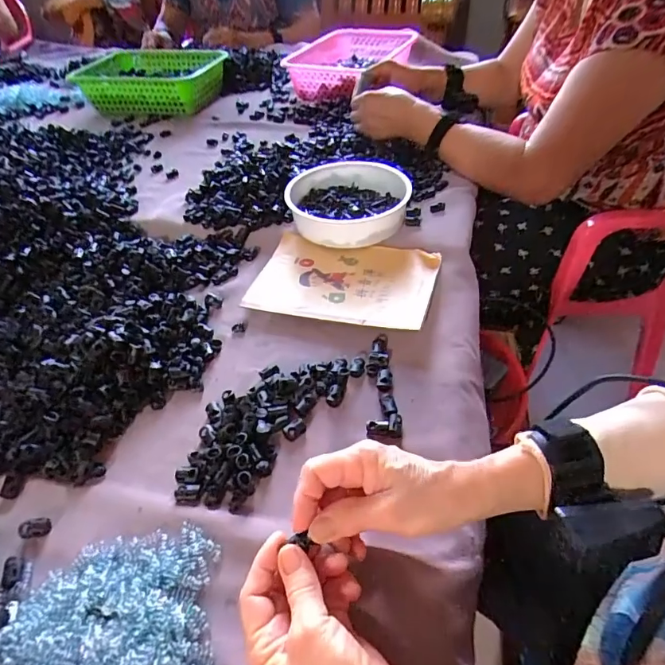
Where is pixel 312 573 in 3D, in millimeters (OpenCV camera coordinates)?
(-12, 148, 281)

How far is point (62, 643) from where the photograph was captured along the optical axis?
0.28m

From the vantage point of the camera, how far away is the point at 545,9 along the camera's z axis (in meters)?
0.80

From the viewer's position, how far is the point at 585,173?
0.67 m

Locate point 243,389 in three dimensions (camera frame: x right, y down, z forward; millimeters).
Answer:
(-85, 55, 438)

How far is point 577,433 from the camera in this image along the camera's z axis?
11.75 inches

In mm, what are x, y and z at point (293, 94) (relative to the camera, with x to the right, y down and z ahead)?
(-86, -523, 1002)

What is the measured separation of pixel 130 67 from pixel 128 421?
1004 mm

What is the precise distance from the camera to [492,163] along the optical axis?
2.195 feet

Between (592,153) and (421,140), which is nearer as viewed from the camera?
(592,153)

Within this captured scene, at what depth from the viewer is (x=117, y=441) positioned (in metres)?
0.41

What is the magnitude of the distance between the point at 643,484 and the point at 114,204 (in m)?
0.70

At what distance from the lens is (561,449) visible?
11.79 inches

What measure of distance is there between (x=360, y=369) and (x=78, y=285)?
0.34 metres

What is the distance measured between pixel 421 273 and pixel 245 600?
0.38 meters

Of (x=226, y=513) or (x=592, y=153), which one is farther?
(x=592, y=153)

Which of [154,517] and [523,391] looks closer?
[154,517]

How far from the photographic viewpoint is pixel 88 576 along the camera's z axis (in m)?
0.32

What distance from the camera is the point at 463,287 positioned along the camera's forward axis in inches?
21.47

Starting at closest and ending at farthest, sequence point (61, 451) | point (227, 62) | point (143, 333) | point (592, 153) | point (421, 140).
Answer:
1. point (61, 451)
2. point (143, 333)
3. point (592, 153)
4. point (421, 140)
5. point (227, 62)

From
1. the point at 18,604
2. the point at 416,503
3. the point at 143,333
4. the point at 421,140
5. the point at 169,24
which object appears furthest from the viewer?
the point at 169,24

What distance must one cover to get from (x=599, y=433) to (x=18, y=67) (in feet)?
5.34

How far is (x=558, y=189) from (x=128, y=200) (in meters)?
0.65
